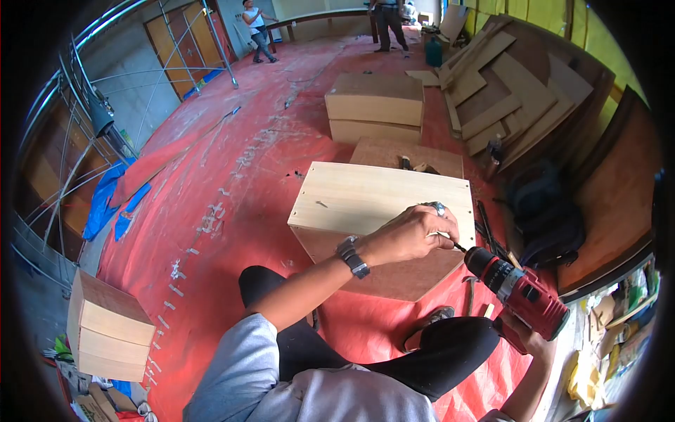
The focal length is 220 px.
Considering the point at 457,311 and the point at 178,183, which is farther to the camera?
the point at 178,183

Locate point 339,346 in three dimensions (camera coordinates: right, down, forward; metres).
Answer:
(-0.008, 0.540, 0.825)

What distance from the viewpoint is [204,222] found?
4.211ft

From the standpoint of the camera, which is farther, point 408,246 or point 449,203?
point 449,203

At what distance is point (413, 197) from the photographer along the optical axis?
445mm

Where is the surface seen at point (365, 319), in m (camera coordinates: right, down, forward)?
(0.110, 0.434, 0.885)

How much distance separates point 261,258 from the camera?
1064 millimetres

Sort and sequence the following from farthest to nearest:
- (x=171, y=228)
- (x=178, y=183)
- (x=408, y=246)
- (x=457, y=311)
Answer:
1. (x=178, y=183)
2. (x=171, y=228)
3. (x=457, y=311)
4. (x=408, y=246)

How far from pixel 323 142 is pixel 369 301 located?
113.2cm

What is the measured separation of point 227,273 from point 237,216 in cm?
37.3

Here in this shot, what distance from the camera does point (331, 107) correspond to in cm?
127.7

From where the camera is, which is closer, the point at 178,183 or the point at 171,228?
the point at 171,228

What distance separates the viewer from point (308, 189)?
50.2 cm

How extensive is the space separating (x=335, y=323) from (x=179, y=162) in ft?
7.205

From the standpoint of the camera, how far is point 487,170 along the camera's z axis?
44.19 inches

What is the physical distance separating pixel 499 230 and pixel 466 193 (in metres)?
0.817

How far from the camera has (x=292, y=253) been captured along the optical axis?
1.079 meters

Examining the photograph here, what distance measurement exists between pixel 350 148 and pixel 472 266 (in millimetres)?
1273

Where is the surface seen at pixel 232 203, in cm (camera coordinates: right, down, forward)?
(-73.2, -12.5, 132.9)

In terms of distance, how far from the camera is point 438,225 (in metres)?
0.292

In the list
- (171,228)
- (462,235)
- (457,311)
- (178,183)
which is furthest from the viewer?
(178,183)

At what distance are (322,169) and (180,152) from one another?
2234 millimetres

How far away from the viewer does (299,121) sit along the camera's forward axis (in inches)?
67.96
